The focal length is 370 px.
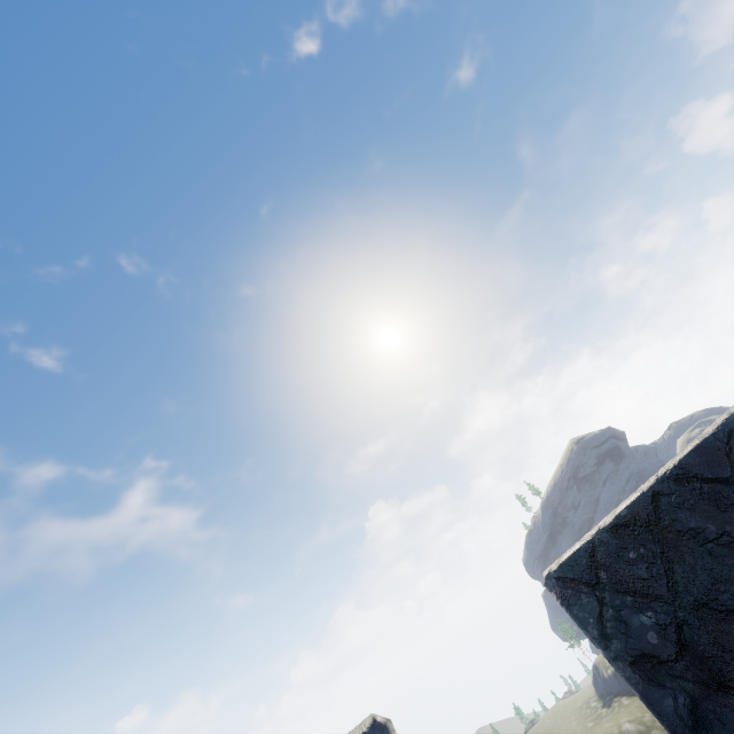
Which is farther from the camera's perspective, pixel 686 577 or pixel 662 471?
pixel 662 471

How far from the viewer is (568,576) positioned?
1787 mm

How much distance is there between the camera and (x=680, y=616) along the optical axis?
1532mm

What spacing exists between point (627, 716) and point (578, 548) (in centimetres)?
11378

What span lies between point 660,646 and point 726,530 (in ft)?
1.84

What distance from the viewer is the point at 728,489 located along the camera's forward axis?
5.10 ft

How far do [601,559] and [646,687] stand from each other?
480 millimetres

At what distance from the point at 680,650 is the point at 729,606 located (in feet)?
0.88

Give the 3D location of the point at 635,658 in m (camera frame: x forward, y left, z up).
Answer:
(1.57, -1.15, -1.25)

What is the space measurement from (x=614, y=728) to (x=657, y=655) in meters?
113

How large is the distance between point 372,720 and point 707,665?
1.36 m

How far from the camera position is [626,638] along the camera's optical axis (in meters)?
1.61

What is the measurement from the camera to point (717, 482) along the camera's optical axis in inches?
62.2

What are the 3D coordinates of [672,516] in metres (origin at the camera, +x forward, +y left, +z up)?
(1.63, -1.36, -0.67)

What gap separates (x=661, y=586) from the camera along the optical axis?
1.59 meters

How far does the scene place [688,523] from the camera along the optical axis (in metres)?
1.59

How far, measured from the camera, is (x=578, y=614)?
172cm

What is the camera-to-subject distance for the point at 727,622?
145cm

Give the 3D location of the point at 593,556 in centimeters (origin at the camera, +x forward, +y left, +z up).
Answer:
(175, -108, -91)

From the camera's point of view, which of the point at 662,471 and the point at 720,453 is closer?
the point at 720,453
